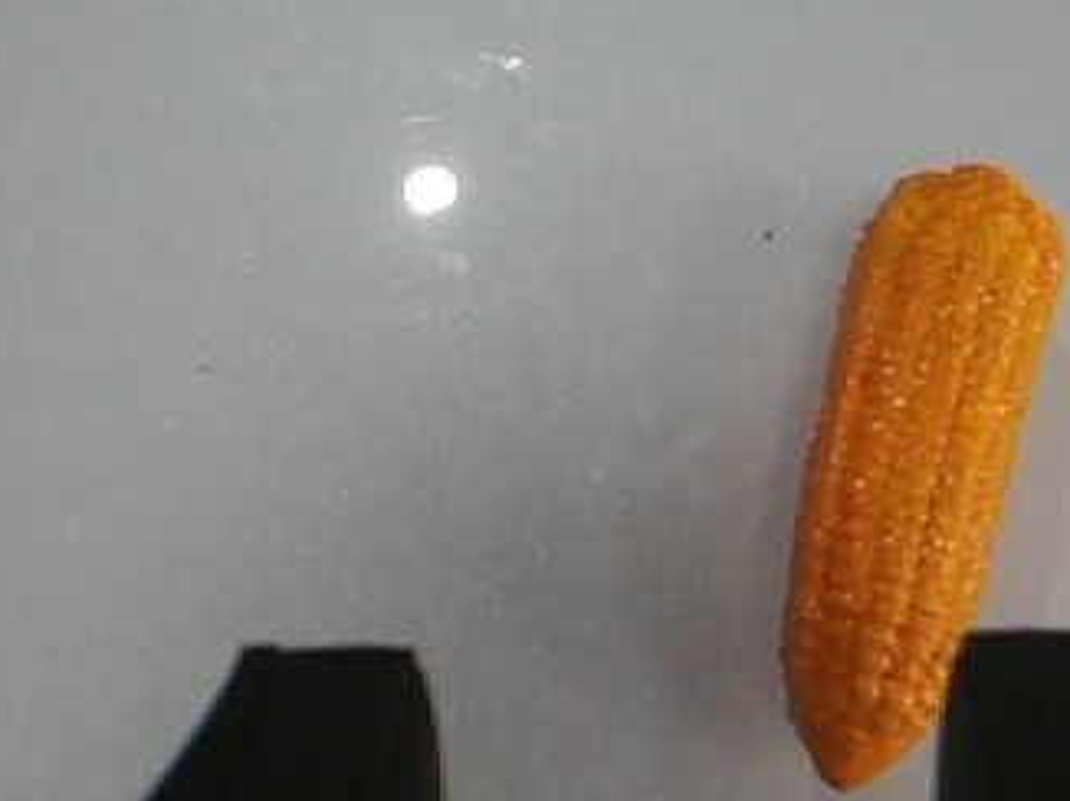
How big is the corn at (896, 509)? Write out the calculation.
Actual size ≈ 13.5 cm
Edges: (828, 780), (984, 167)
Size in pixels = √((984 - 828)² + (780 - 167)²) = 633 px
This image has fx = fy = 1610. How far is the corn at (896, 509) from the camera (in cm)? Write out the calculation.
Distance = focal length · actual size / size in pixels = 1610 · 13.5 / 633 = 34.3 cm
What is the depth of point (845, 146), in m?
0.407
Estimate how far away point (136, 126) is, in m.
0.419
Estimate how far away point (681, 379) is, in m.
0.381
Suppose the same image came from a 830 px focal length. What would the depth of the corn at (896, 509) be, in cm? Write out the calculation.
Distance = focal length · actual size / size in pixels = 830 · 13.5 / 633 = 17.7 cm
